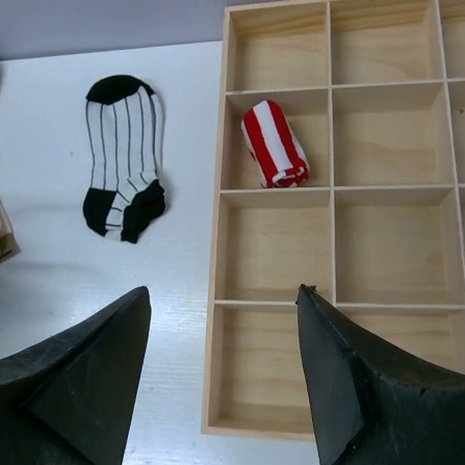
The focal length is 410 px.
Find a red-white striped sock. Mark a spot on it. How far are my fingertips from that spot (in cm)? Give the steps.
Where the fingertips would meet: pixel (221, 298), depth ≈ 14.9 cm
Red-white striped sock: pixel (273, 145), depth ≈ 40.2 cm
Ahead = object depth − fingertip depth = 40.2 − 14.9 = 25.3 cm
Right of the fingertips ≈ 4.1 cm
Down from the fingertips ≈ -11.9 cm
Straight-line distance = √(ahead² + right² + down²) = √(25.3² + 4.1² + (-11.9)²) = 28.3 cm
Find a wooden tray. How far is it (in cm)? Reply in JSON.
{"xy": [420, 106], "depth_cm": 42.8}
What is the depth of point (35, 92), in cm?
53.1
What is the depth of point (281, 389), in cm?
38.7
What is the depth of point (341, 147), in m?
0.438
